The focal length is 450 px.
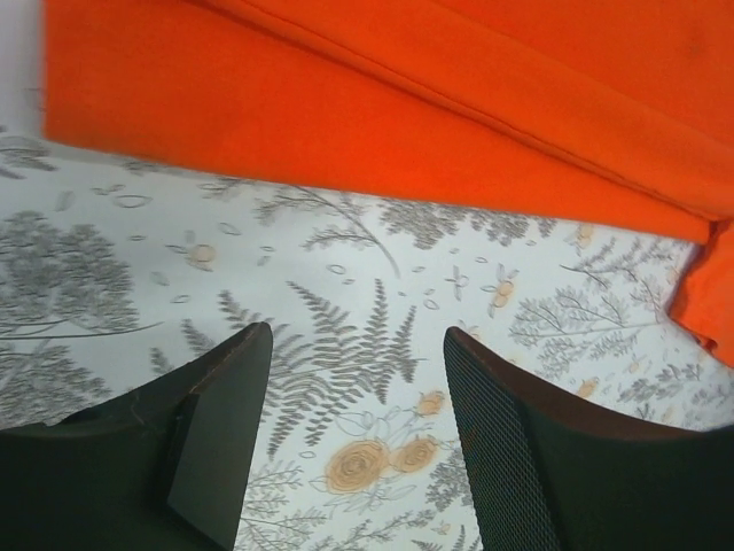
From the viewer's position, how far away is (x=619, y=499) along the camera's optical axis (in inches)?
2.09

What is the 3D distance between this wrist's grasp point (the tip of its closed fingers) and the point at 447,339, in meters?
0.03

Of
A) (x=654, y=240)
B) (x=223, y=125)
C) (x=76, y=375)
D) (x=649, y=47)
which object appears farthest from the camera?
(x=654, y=240)

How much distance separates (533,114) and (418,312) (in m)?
0.11

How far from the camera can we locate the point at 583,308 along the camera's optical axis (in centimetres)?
28.7

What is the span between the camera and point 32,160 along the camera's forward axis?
144 millimetres

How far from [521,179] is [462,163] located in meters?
0.04

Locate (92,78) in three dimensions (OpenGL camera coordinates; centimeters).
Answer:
(-7.7, 5.8, -12.9)

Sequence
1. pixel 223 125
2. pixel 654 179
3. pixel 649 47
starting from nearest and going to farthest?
pixel 223 125, pixel 649 47, pixel 654 179

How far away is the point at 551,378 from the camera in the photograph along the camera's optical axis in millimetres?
304

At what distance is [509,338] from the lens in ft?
0.89

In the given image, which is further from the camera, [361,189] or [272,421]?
[272,421]

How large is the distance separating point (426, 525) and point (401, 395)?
0.13m

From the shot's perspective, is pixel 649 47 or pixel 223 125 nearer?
pixel 223 125

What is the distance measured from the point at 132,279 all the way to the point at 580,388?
302 mm

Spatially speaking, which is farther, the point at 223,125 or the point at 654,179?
the point at 654,179

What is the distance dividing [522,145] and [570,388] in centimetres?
19.3

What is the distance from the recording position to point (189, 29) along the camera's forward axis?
0.14 meters

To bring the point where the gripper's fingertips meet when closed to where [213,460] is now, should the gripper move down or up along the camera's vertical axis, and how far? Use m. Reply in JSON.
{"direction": "down", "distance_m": 0.020}

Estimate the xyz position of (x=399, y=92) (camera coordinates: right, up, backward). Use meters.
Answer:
(0.016, 0.074, -0.177)

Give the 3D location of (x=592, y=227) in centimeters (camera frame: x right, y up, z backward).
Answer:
(13.7, 3.0, -26.0)

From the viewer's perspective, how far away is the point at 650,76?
22.4 cm

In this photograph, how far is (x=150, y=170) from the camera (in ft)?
0.52

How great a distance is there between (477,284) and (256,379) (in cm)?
14.8

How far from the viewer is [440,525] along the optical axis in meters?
0.32

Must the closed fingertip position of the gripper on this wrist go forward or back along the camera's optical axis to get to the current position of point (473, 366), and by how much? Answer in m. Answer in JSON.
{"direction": "back", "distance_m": 0.041}

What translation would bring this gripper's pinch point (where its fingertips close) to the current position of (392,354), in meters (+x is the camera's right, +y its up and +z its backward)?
(0.020, -0.021, -0.089)
